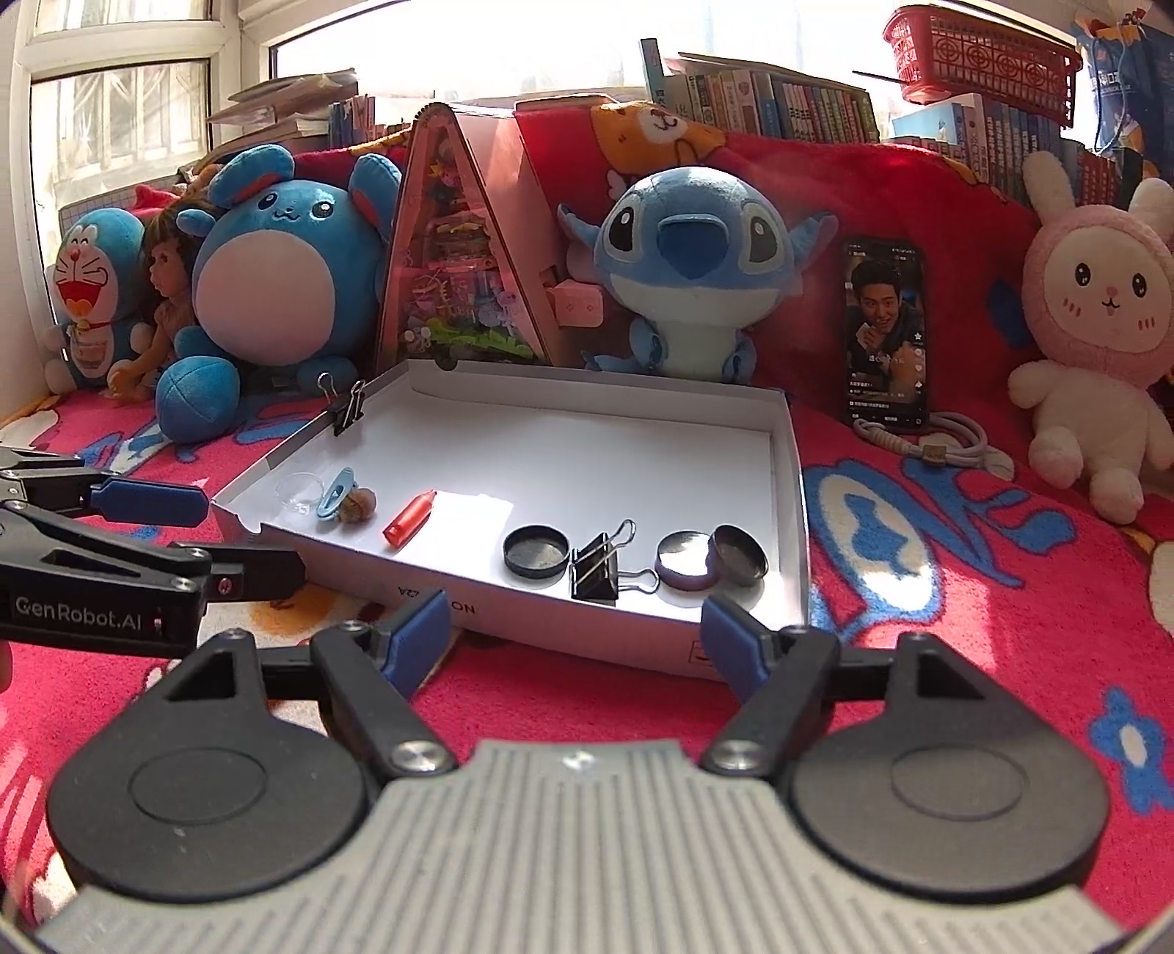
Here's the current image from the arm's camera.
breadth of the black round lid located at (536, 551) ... 3.3 centimetres.
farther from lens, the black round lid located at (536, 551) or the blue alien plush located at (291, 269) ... The blue alien plush.
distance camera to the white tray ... 35.9 centimetres.
